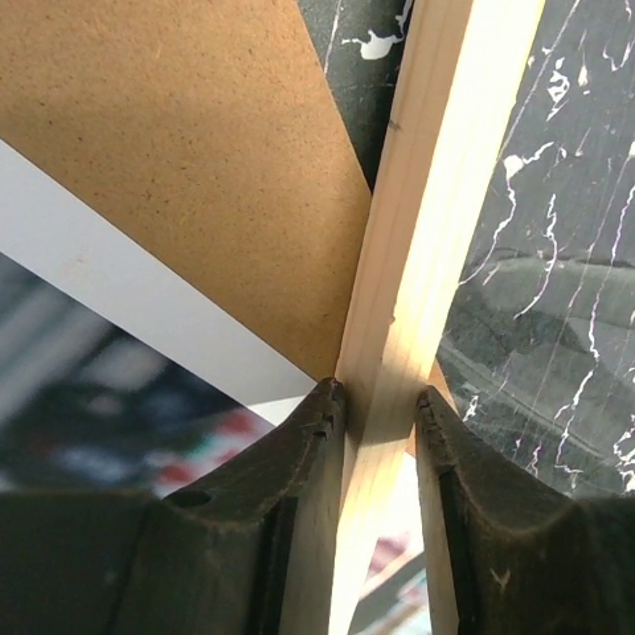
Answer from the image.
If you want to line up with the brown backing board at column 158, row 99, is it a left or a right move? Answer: left
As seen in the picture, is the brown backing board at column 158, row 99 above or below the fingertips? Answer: above
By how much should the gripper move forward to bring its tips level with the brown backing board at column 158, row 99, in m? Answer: 0.011 meters
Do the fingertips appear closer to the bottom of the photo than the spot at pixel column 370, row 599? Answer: no
